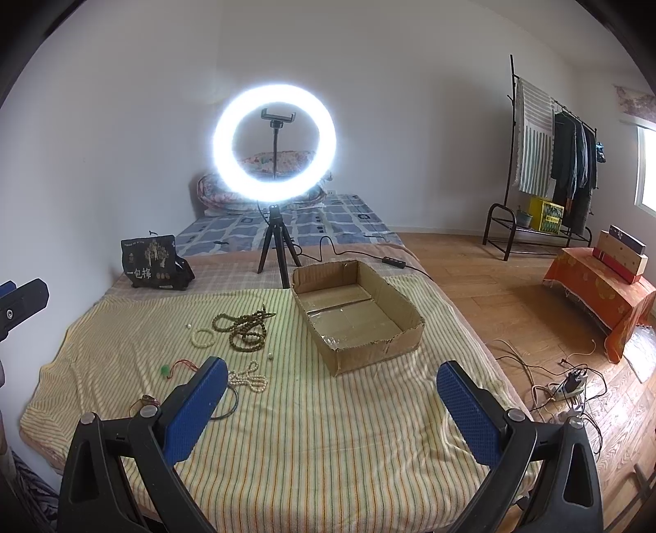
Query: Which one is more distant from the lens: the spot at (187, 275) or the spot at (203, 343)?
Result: spot at (187, 275)
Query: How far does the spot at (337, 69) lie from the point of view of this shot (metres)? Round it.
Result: 1.31
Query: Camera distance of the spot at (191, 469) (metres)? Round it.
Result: 0.22
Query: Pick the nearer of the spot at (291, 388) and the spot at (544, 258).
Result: spot at (291, 388)
